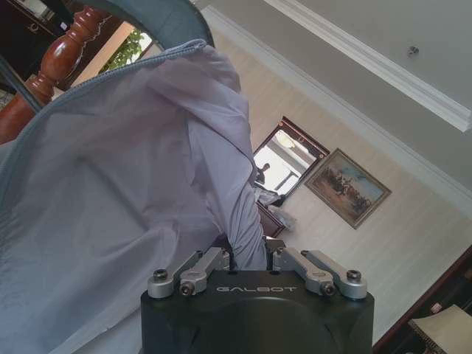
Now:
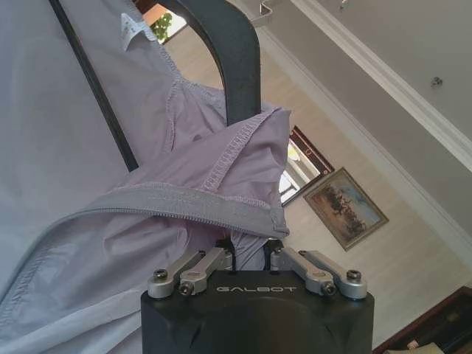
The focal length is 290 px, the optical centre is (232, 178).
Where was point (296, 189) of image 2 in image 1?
[298, 175]
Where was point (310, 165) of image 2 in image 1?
[306, 151]
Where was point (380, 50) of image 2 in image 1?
[353, 29]
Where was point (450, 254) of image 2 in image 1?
[457, 214]
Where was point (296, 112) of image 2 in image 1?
[282, 102]
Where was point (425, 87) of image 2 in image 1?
[403, 57]
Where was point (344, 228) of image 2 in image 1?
[350, 208]
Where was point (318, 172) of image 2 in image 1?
[315, 158]
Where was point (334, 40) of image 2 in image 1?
[306, 27]
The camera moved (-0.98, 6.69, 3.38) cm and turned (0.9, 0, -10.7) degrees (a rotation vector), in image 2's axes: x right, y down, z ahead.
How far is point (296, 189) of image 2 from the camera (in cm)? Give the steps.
Match in image 1: (298, 175)
Lens distortion: small
Corrected for the turn = (298, 175) rotated by (-0.9, 0, 10.7) degrees = (297, 192)
Shift in y = 192 − 189 = 3 px, too small to triangulate
Depth by eye ≈ 360.7 cm
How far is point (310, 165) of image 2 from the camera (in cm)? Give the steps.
Match in image 1: (306, 151)
Lens distortion: small
Corrected for the turn = (306, 151) rotated by (-0.9, 0, 10.7) degrees = (309, 170)
Shift in y = 170 − 165 = 5 px, too small to triangulate
Depth by eye ≈ 361.9 cm
